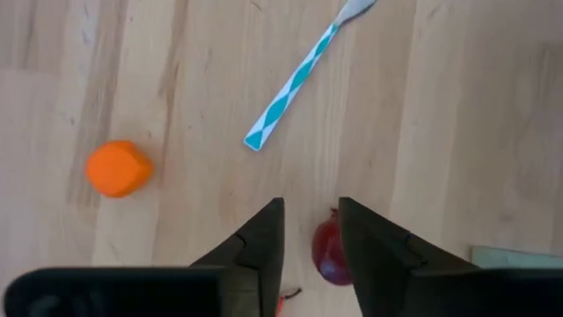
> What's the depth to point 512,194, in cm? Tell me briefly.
Point 512,194 sits 23.9 cm from the camera.
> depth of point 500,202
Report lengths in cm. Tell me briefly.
From the lens, point 500,202 is about 23.9 cm away.
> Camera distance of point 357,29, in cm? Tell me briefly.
In this image, the depth of point 357,29 is roughly 23.6 cm.
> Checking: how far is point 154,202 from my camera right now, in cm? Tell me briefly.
In this image, the depth of point 154,202 is roughly 22.8 cm.
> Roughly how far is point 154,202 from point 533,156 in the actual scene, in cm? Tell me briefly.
Taking depth into account, point 154,202 and point 533,156 are 32.1 cm apart.
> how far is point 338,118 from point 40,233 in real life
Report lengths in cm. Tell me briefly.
Between point 40,233 and point 338,118, the distance is 25.8 cm.
